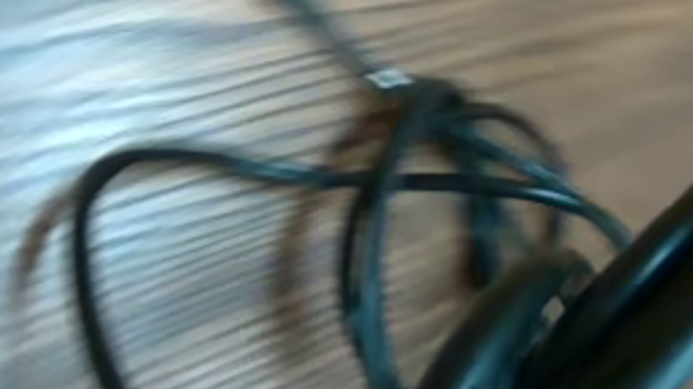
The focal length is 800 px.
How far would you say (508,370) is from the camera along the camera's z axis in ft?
0.25

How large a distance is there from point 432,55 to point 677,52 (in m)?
0.11

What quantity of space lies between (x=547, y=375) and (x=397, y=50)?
0.17 m

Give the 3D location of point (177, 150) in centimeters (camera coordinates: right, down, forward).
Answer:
(-4.2, -1.1, 20.6)

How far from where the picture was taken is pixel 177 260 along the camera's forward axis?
0.20m

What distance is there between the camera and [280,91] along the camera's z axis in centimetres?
22.2

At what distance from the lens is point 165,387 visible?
0.651 ft

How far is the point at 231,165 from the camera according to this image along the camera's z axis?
213 mm

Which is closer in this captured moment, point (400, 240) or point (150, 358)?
point (150, 358)

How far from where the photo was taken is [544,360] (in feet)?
0.27

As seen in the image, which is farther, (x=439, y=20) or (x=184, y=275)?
(x=439, y=20)

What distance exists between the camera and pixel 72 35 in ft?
0.65

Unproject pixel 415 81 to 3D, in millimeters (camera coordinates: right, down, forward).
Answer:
(21, -34, 242)

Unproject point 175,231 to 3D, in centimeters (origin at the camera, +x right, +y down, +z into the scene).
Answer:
(-4.3, 1.0, 20.4)

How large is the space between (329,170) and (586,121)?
10.1cm

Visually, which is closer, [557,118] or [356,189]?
[356,189]

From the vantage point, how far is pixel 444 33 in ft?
0.82

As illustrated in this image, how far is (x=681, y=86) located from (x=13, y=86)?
22.9 centimetres

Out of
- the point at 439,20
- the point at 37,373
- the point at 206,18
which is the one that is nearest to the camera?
the point at 37,373

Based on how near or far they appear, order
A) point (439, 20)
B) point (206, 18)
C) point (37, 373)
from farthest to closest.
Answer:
point (439, 20), point (206, 18), point (37, 373)

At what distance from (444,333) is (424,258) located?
0.078 ft

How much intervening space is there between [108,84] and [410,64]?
0.288 feet

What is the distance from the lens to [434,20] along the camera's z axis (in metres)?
0.25
